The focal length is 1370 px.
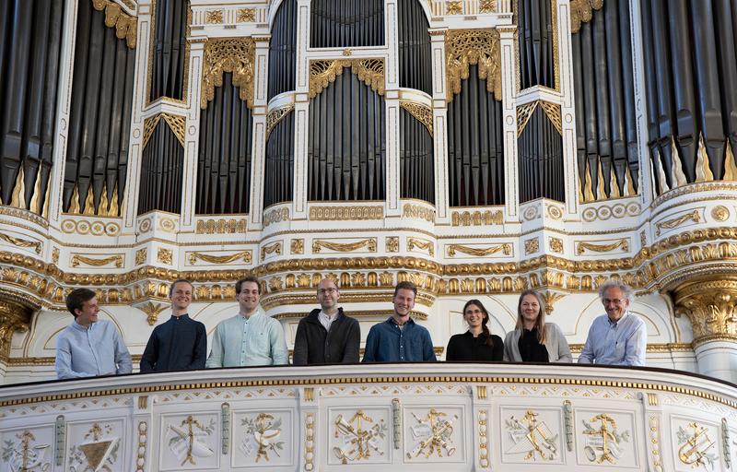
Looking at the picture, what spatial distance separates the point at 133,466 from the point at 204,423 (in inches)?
24.4

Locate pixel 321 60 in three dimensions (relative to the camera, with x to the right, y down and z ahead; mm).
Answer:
(-519, -1958, 15258)

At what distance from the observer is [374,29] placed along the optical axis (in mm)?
15391

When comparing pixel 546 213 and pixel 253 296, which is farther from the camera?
pixel 546 213

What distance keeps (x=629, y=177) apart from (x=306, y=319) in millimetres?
5280

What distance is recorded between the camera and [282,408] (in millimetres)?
10336

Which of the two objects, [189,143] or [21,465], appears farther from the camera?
[189,143]

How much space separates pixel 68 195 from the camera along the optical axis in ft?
49.8

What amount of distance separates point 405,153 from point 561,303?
234cm

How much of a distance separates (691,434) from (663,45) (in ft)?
17.6

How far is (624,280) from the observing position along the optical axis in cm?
1423

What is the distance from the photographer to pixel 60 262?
1479 cm

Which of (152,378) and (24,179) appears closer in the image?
(152,378)

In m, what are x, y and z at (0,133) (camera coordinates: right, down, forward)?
(-3.94, -1.10, 14.65)

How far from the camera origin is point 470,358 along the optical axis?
10586mm

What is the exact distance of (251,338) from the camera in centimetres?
1072

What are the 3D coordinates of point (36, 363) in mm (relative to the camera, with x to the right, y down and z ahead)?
(-3511, 1349, 14461)

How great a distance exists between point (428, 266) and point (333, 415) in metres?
4.24

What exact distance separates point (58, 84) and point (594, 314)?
6.44 metres

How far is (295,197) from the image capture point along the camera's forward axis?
14680 mm

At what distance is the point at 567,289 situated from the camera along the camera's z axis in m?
14.3
